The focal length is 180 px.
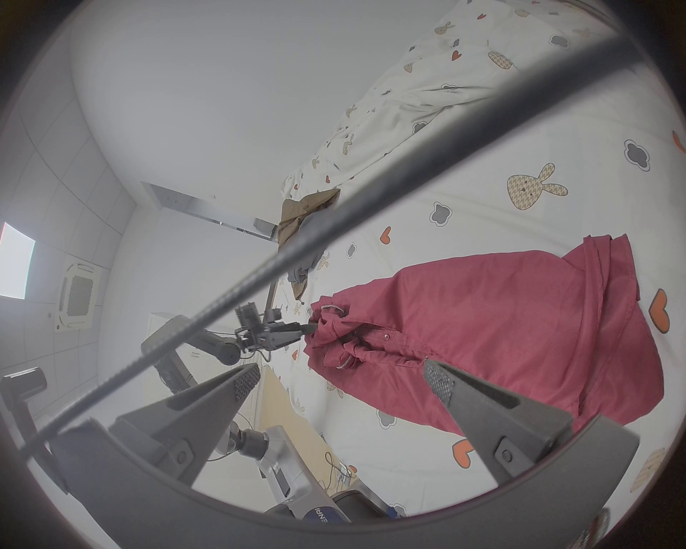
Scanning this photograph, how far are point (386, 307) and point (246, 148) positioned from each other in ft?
5.122

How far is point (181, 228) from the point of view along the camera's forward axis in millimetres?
2637

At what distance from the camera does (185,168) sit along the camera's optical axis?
1.350 metres

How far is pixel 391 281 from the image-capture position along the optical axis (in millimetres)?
311

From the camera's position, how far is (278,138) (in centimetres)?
105.8

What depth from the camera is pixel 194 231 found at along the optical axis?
2.767 m

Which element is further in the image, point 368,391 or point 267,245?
point 267,245

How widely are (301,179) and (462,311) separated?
1199 millimetres

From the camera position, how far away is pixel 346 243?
0.569 m

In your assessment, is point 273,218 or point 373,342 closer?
point 373,342

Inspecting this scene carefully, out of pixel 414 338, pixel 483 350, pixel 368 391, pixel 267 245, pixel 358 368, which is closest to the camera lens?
pixel 483 350

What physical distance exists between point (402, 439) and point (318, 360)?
0.284 metres

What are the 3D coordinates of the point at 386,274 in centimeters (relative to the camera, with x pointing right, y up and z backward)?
(9.1, 0.1, -38.0)

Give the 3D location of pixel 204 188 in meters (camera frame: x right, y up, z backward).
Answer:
(-1.557, 0.981, -1.680)

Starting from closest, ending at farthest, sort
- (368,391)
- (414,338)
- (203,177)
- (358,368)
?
(414,338)
(368,391)
(358,368)
(203,177)

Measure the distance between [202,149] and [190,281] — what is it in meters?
2.262

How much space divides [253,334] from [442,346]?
0.414 m

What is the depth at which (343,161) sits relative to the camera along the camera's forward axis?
678 mm

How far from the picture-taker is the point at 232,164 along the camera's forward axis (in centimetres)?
132.8

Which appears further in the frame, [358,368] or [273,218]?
[273,218]

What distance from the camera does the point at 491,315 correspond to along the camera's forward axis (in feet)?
0.520

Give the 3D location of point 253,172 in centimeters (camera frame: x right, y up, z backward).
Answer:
(-79.1, 91.0, -142.4)

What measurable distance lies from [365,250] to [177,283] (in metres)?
3.377
